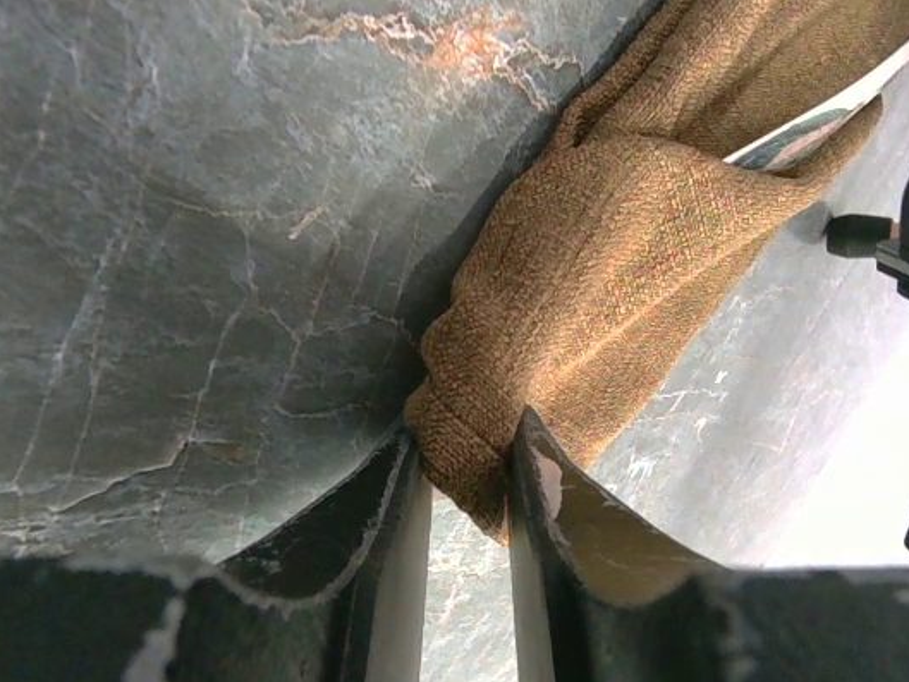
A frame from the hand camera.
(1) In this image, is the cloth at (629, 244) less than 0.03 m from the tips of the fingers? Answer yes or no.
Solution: No
